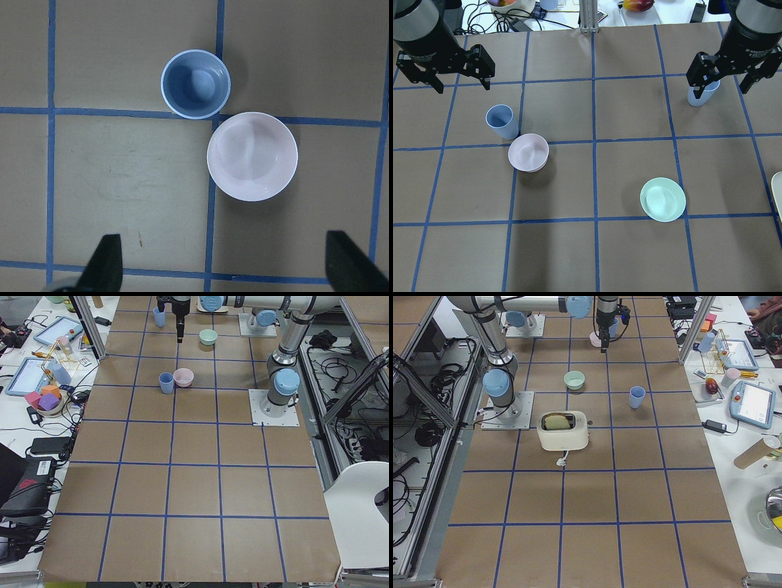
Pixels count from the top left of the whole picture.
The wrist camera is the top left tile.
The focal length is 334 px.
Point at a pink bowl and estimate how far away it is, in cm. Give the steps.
Location: (252, 156)
Opposite edges: (206, 157), (298, 157)
Apparent size = 298 - 206 = 92 px
Real size ≈ 12.4 cm
Distance from the camera = focal length × real size / apparent size = 334 × 12.4 / 92 = 45.0 cm
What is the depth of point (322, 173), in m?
0.48
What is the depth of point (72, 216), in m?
0.50
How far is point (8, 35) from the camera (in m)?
0.48
